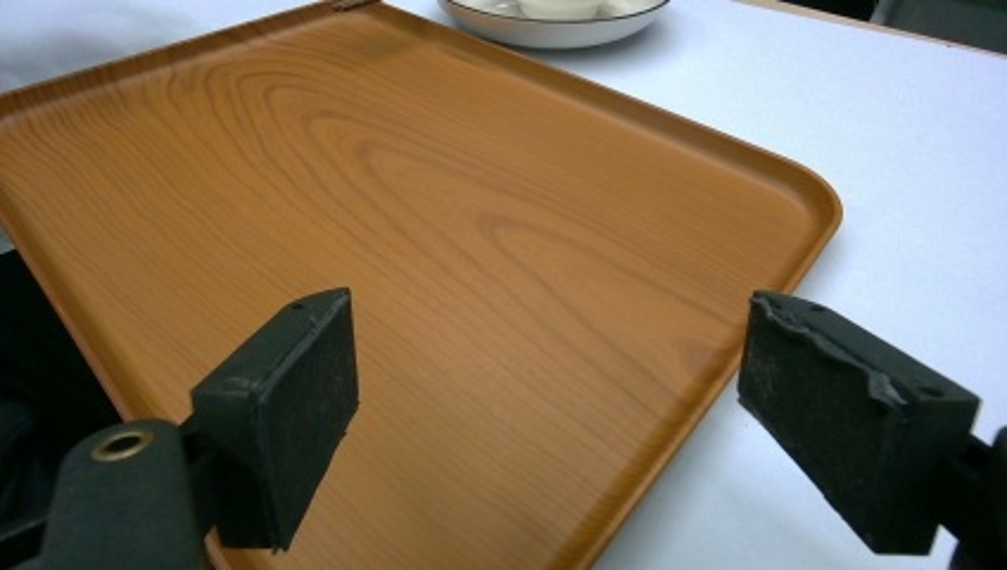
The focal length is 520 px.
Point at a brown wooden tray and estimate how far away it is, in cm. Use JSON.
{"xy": [414, 179], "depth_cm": 24.8}
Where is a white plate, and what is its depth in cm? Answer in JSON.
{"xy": [547, 29], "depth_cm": 32.9}
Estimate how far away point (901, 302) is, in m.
0.20
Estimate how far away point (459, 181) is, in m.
0.25
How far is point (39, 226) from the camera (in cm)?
22.3
